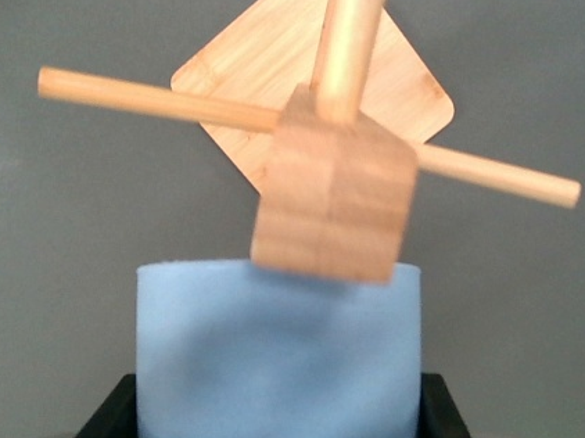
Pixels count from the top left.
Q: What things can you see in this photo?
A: I can see a wooden block with rods sticking out of it, a flat wooden board, a light blue cloth-like item and black gripper parts on a grey surface.
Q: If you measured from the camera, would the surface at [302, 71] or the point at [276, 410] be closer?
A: The point at [276, 410].
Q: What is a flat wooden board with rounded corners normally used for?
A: A board like that is often used as a coaster or for cutting and serving food.
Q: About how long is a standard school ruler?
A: A standard school ruler is about 30 centimetres, or 12 inches, long.
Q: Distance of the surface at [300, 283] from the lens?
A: 0.108 m.
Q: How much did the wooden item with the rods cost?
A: I can't tell its price from a photo.
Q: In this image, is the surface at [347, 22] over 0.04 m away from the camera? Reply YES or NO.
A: YES.
